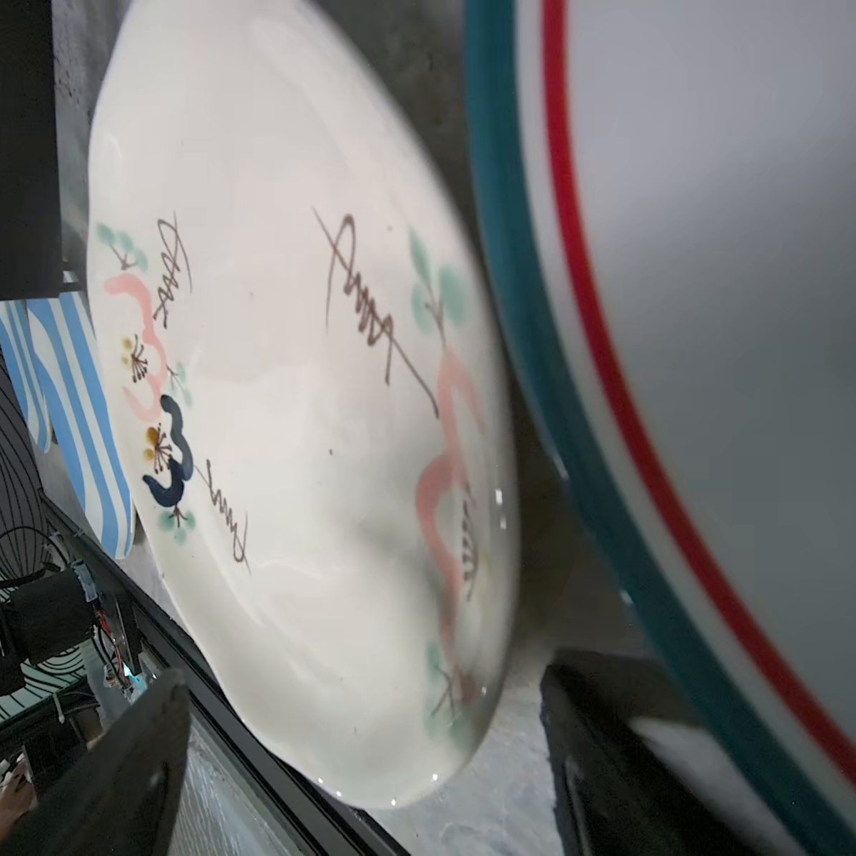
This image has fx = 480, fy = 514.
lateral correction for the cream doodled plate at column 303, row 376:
Left.
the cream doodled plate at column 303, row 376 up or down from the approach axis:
Up.
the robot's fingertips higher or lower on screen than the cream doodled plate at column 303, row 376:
Lower.
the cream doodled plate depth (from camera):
121 mm.
